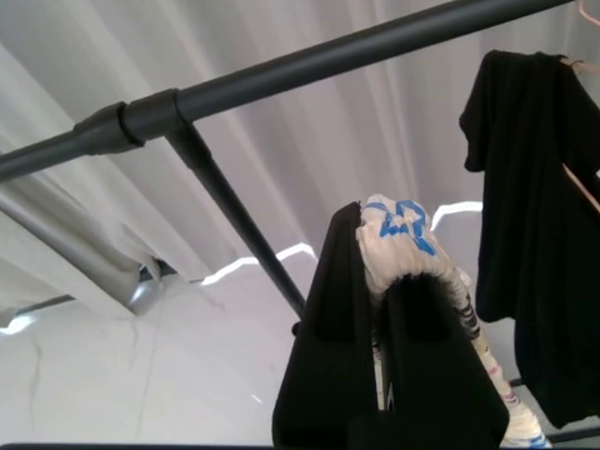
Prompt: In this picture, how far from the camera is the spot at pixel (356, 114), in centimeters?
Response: about 118.0 centimeters

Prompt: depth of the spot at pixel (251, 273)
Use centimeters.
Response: about 165.7 centimeters

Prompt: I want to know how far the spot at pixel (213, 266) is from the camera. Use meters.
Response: about 1.703 meters

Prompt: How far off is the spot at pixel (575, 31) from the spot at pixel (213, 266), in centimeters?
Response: about 145.0 centimeters

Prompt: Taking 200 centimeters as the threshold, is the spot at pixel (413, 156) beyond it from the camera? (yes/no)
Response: no

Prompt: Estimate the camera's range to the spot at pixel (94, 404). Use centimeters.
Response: about 154.4 centimeters

